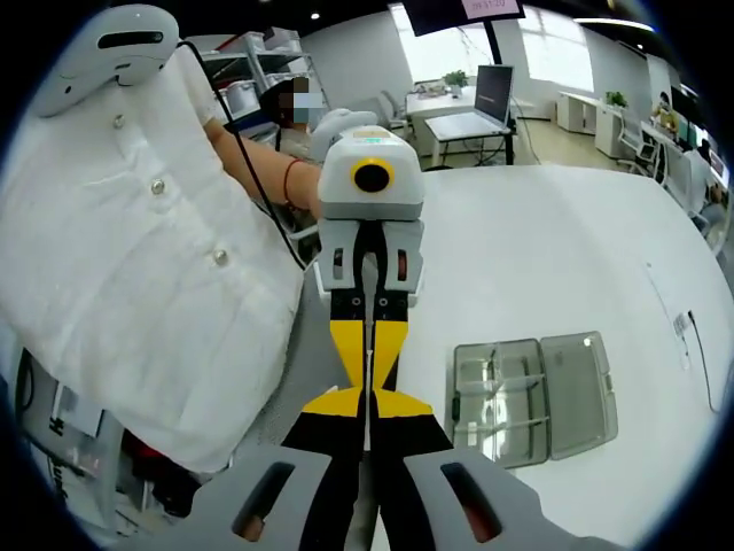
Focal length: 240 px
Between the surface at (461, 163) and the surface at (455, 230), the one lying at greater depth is the surface at (461, 163).
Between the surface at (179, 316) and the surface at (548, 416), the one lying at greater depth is the surface at (548, 416).
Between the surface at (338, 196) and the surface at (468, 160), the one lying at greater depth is the surface at (468, 160).
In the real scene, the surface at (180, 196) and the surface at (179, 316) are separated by 10.2 centimetres, point to point.
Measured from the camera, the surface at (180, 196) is 15.3 centimetres away.
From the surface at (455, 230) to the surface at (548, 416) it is 41.5 centimetres.
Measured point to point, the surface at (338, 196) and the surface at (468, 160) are 269.8 centimetres apart.
